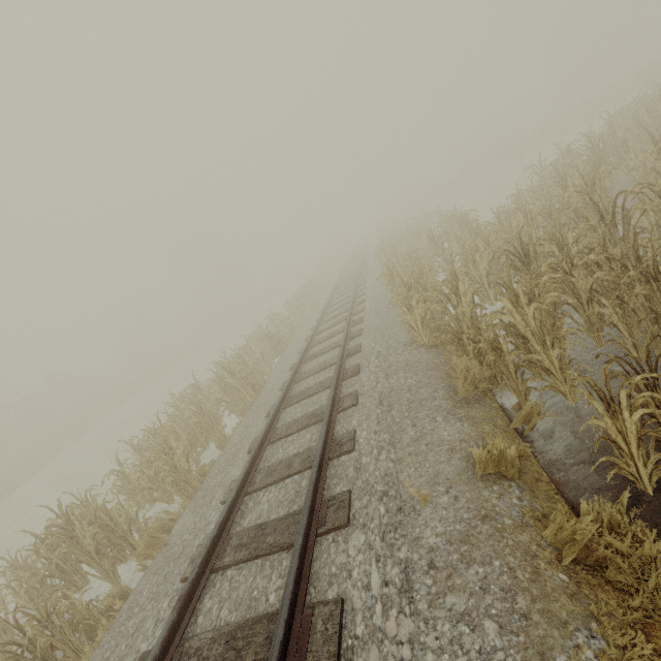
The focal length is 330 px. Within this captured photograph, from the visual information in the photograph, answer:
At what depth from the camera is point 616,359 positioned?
3043 millimetres

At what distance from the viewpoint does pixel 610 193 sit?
9.64 metres

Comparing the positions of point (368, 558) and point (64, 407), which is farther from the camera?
point (64, 407)

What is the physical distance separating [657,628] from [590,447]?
175 cm

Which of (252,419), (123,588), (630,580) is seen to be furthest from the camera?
(252,419)

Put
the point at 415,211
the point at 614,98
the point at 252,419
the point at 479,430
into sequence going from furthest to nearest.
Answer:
the point at 415,211 → the point at 614,98 → the point at 252,419 → the point at 479,430

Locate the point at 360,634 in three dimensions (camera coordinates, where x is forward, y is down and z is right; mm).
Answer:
(2623, 2414, 242)

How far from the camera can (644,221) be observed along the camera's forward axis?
5973mm

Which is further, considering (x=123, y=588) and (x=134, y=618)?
(x=123, y=588)

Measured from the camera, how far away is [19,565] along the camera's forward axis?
22.0 ft

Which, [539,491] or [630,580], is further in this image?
[539,491]

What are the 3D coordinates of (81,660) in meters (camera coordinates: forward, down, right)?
(4.28, 4.27, -3.23)

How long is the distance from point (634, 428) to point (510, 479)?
125 cm

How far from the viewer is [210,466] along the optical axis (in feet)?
27.6

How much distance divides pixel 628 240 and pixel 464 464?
453cm

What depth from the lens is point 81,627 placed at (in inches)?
191

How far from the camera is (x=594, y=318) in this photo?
4.88 m

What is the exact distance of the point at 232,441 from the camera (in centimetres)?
800

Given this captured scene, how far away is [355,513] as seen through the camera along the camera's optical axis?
3.73 m

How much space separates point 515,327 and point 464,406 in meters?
1.40
